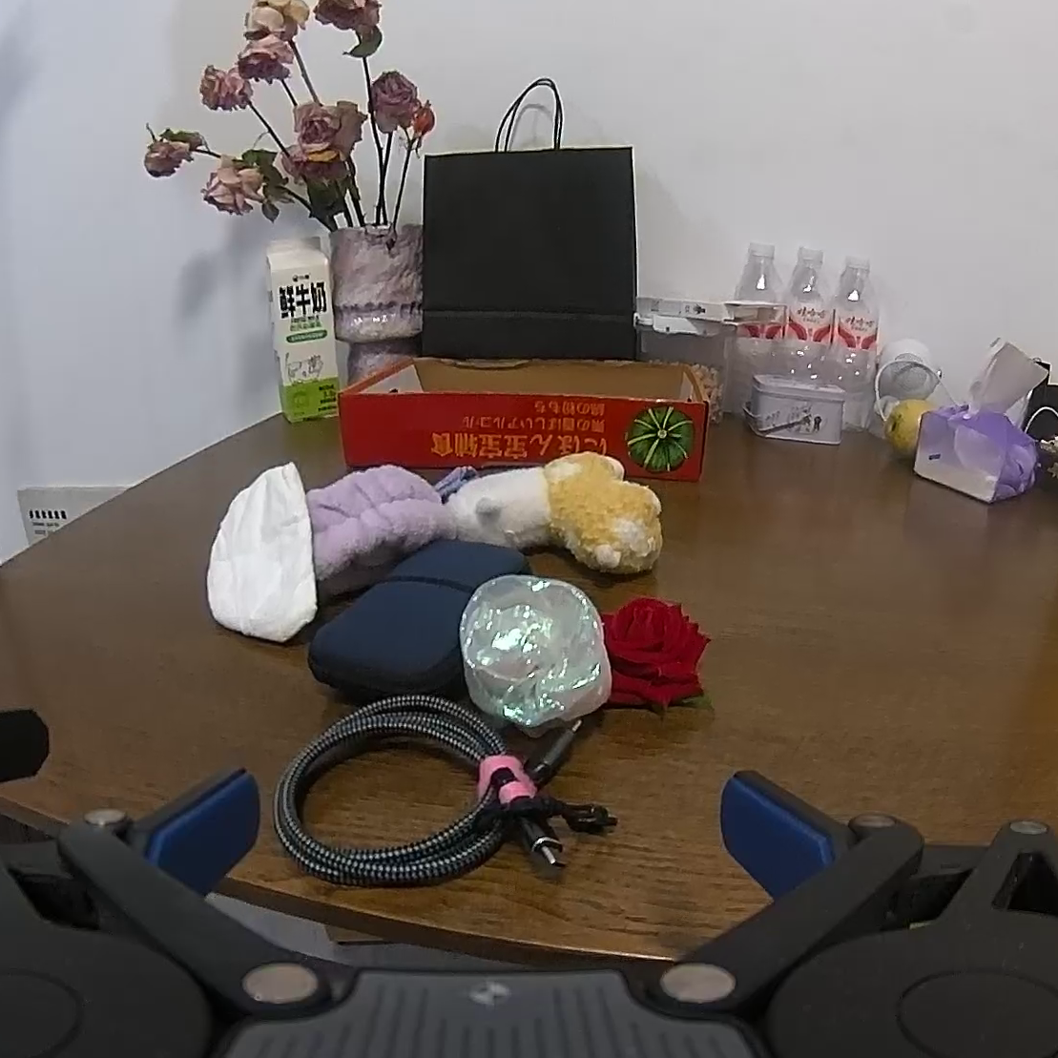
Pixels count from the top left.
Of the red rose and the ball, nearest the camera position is the ball.
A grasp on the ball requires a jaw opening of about 5 centimetres.
